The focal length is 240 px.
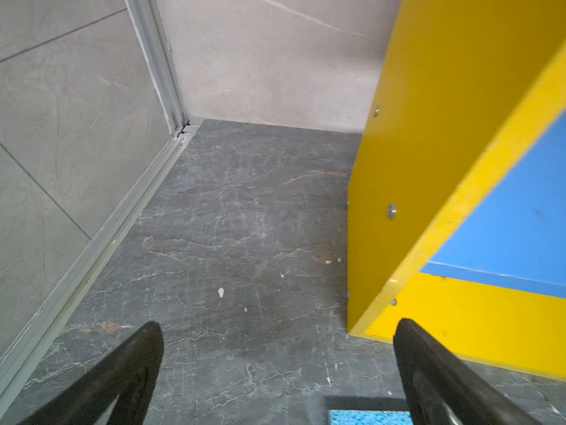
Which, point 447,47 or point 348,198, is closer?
point 447,47

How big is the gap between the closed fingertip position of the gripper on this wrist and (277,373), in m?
0.159

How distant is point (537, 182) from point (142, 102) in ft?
1.768

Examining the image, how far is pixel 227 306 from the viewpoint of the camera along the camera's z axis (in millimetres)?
262

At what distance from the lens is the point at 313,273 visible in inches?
11.25

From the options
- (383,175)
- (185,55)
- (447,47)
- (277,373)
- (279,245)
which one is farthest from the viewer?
(185,55)

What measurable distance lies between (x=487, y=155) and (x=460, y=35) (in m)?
0.061

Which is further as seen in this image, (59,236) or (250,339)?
(59,236)

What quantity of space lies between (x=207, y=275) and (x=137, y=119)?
31.8cm

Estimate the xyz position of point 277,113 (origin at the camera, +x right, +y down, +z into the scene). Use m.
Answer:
(-0.013, -0.194, 0.490)

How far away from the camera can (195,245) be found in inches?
12.08

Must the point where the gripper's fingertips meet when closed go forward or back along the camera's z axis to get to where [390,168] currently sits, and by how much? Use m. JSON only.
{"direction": "forward", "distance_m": 0.082}

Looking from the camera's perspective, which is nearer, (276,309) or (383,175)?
(383,175)

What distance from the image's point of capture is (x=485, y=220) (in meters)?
0.153

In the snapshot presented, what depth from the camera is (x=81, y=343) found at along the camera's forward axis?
0.238 metres

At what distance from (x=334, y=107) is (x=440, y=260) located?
393mm

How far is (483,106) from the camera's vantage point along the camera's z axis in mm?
85

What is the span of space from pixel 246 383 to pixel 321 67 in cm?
44.3

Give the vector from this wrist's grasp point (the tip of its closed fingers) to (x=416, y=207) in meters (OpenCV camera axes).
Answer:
(0.074, -0.049, 0.033)

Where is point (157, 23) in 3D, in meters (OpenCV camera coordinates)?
(-0.221, -0.309, 0.400)

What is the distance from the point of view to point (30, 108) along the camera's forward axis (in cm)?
25.8

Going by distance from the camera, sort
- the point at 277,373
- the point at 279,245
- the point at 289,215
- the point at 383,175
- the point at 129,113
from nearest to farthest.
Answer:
the point at 383,175 → the point at 277,373 → the point at 279,245 → the point at 289,215 → the point at 129,113

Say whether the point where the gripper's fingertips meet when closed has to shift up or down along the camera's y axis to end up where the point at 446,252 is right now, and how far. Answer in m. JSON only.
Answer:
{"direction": "up", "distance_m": 0.026}

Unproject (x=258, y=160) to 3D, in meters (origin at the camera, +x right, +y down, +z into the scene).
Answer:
(-0.043, -0.085, 0.410)

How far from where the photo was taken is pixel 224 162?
40.7 centimetres

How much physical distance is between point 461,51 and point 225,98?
1.509 ft

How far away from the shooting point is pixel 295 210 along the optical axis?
34.3cm
